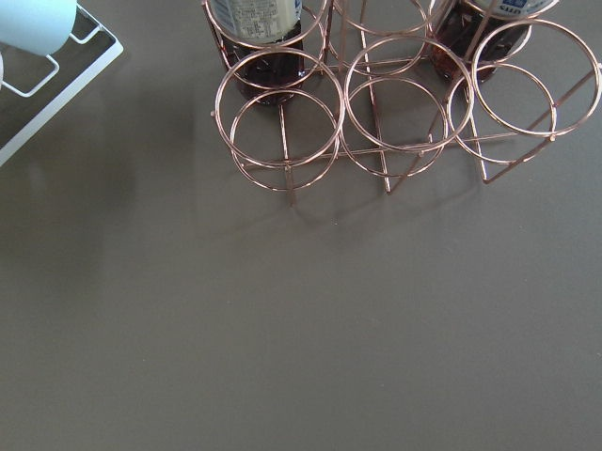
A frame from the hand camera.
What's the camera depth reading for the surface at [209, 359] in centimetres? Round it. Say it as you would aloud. Thirty-eight centimetres.
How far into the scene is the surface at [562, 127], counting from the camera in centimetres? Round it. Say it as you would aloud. Forty-one centimetres.
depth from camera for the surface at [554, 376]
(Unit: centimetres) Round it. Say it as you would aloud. Thirty-seven centimetres.
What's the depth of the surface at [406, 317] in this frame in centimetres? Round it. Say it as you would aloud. Thirty-eight centimetres.
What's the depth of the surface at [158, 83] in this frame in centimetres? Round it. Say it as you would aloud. Forty-three centimetres.
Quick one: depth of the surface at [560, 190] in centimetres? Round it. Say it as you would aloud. Forty centimetres.
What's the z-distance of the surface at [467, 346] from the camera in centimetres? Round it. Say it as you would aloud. Thirty-eight centimetres.
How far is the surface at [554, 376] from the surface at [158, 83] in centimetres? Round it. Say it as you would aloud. Forty-five centimetres.
